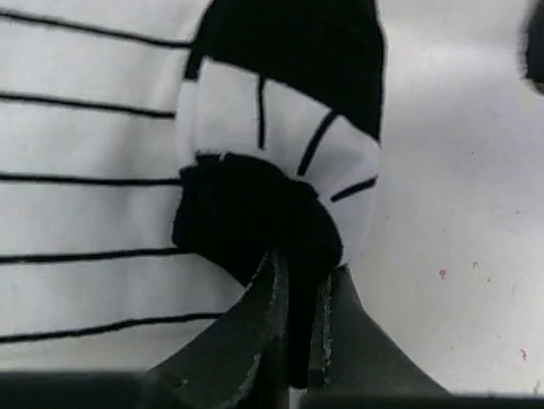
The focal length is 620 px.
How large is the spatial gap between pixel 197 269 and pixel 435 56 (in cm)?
9.0

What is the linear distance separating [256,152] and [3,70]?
5.8cm

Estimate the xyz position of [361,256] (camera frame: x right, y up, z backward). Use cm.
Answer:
(2.5, -1.5, -17.1)

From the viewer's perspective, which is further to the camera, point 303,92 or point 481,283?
point 481,283

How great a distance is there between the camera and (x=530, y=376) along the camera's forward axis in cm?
19.4

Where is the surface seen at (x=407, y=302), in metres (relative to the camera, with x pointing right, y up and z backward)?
(0.040, -0.028, -0.177)

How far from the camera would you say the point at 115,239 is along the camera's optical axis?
0.15 meters

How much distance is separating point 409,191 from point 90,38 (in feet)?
0.30

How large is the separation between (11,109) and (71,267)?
0.123 ft

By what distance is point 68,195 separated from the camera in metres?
0.15

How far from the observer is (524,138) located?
0.19 meters

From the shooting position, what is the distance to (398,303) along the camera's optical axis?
176 millimetres

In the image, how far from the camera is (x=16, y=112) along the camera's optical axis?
0.14 meters

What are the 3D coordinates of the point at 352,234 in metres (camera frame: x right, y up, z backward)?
(0.022, -0.008, -0.166)

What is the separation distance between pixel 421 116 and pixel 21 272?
111 mm

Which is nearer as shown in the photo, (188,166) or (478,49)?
(188,166)

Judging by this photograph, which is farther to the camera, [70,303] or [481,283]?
[481,283]

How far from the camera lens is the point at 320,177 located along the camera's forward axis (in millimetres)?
154

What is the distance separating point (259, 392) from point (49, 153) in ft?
0.30

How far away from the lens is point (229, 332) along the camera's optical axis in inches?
3.79

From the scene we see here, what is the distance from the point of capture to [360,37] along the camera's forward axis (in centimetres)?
15.9
